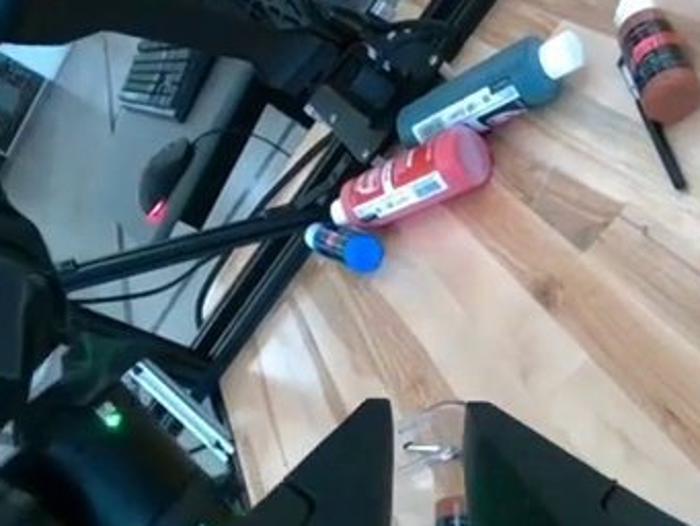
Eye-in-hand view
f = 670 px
After a pan to centre the small brown bottle at (655, 56) that stops halfway, on which side of centre does the small brown bottle at (655, 56) remain, right or left?
a) right b) left
a) right
To fix the centring error on the white cap at (563, 50), should the camera be rotated right or left?
a) right b) left
a) right
